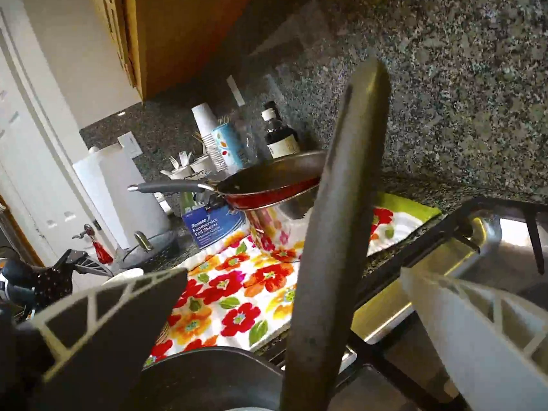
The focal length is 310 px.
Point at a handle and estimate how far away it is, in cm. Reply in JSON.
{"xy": [332, 265], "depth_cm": 7.9}
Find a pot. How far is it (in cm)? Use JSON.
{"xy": [274, 192], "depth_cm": 40.4}
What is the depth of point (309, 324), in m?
0.081
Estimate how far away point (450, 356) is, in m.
0.081
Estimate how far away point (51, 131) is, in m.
1.370
